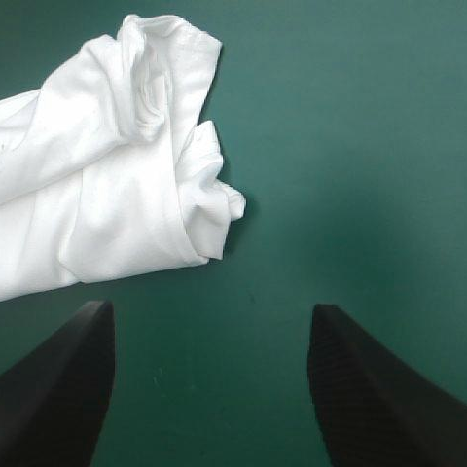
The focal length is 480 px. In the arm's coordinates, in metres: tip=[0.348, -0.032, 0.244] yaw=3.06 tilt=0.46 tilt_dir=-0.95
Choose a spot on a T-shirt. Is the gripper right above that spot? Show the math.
T-shirt: pixel (91, 175)
Spot straight below the gripper: (293, 263)
Gap right in the picture ≈ -0.112 m
Gap up in the picture ≈ 0.049 m
Picture right, in the arm's axes = (cos(yaw), sin(yaw)) = (cos(3.06), sin(3.06)) = (-0.997, 0.082)
Picture up, in the arm's axes = (-sin(yaw), cos(yaw)) = (-0.082, -0.997)
Move = gap right × picture right + gap up × picture up = -0.112 × (-0.997, 0.082) + 0.049 × (-0.082, -0.997) = (0.108, -0.058) m
New position = tip + move = (0.348, -0.032) + (0.108, -0.058) = (0.456, -0.090) m
Length of the move = √(0.108² + (-0.058)²) = 0.123 m
Lined up (within 0.02 m)? 0.123 ≥ 0.02, so no
